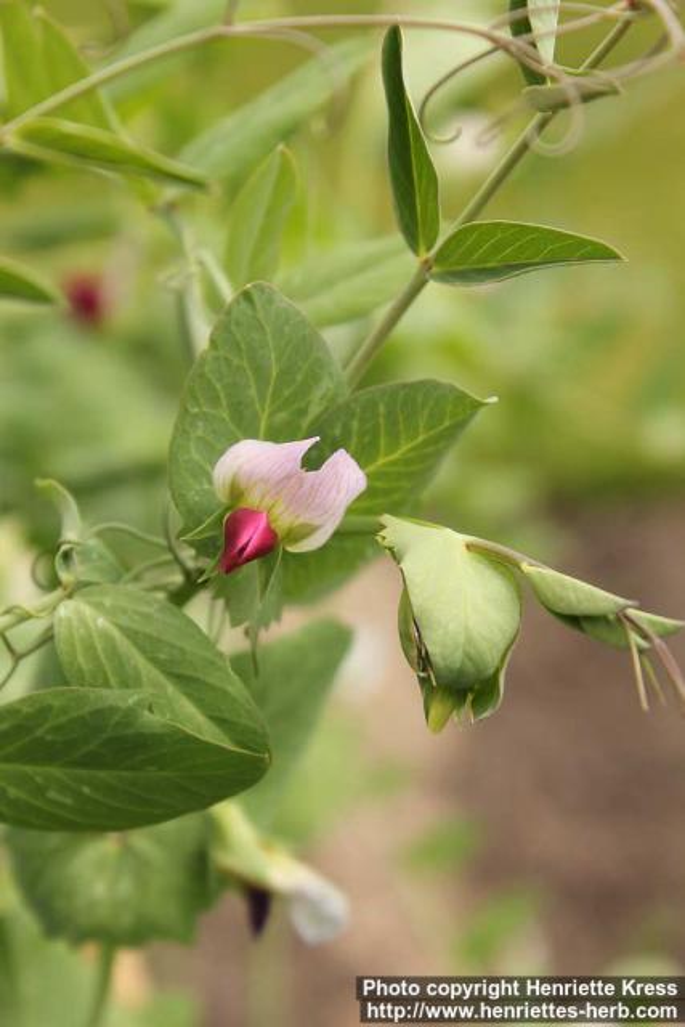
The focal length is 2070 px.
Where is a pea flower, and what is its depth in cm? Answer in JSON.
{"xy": [281, 498], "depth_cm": 31.8}
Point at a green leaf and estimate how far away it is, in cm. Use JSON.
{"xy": [249, 392], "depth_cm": 32.5}
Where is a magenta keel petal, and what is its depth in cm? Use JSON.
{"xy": [246, 538], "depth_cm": 32.0}
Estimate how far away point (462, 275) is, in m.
0.342
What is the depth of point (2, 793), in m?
0.324
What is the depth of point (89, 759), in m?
0.320
